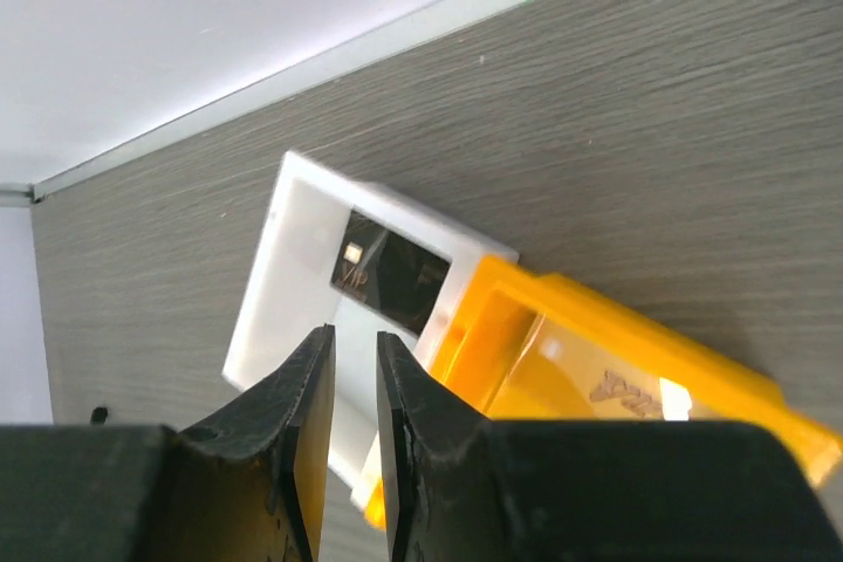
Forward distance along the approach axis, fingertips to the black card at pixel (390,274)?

10.5 centimeters.

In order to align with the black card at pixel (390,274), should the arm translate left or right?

Right.

